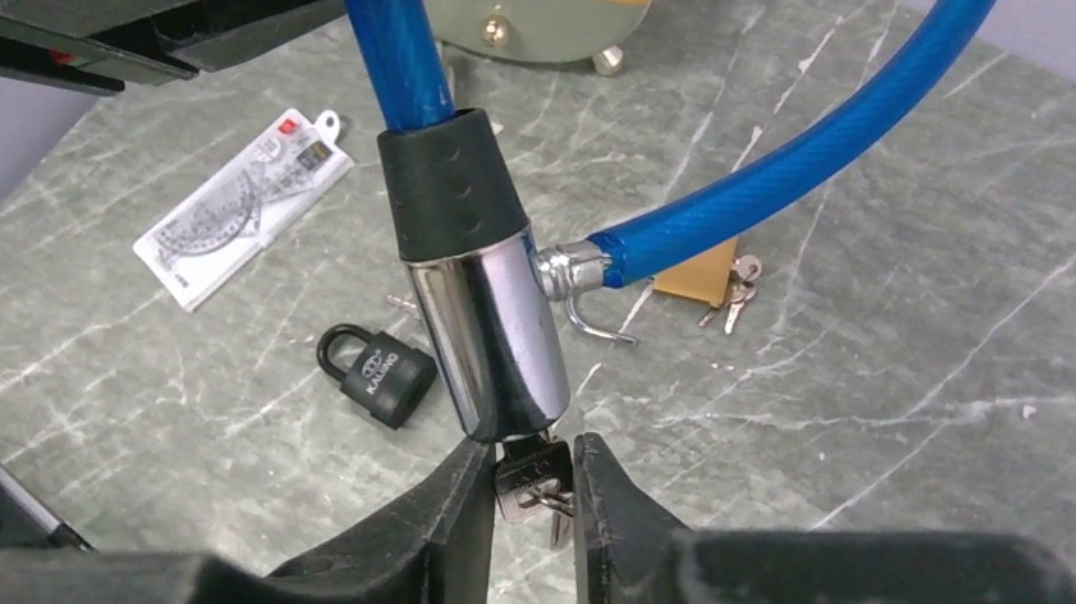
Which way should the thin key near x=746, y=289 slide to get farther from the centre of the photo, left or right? right
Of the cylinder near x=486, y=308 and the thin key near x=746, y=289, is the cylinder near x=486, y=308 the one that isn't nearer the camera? no
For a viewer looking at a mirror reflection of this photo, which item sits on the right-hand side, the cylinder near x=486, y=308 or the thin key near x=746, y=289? the cylinder
